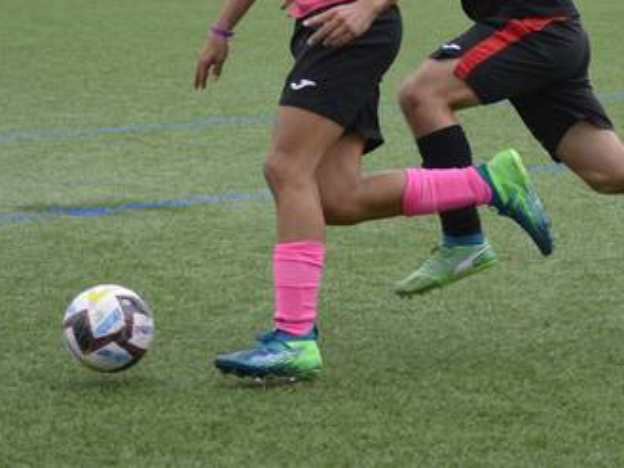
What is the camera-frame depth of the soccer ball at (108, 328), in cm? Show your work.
Opposite edges: (61, 328), (155, 328)
Real span across the view ≈ 25.5 cm
Span in pixels = 155 - 61 = 94 px
Focal length ≈ 2060 px
Depth = focal length · real span / span in pixels = 2060 · 25.5 / 94 = 558.8 cm
